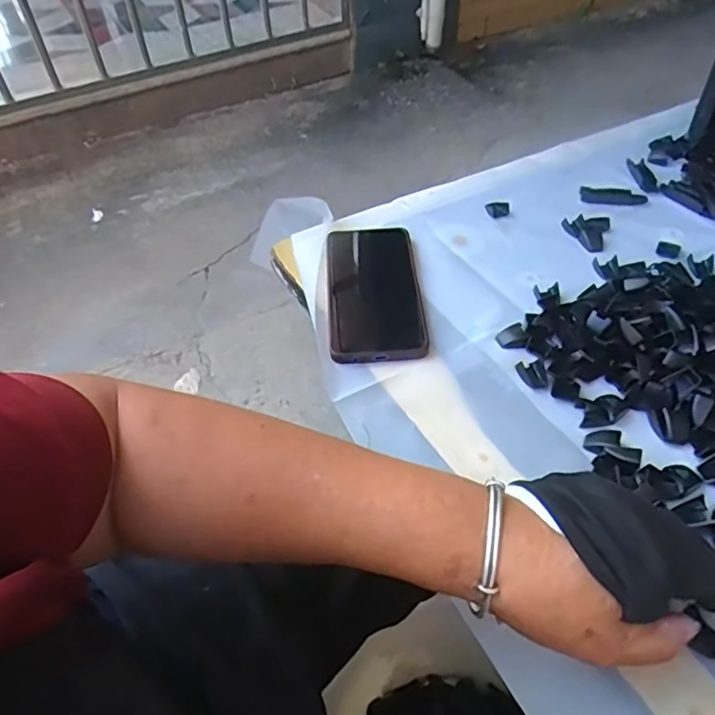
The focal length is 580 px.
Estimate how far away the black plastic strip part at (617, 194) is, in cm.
59.7
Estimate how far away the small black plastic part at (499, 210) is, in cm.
58.8
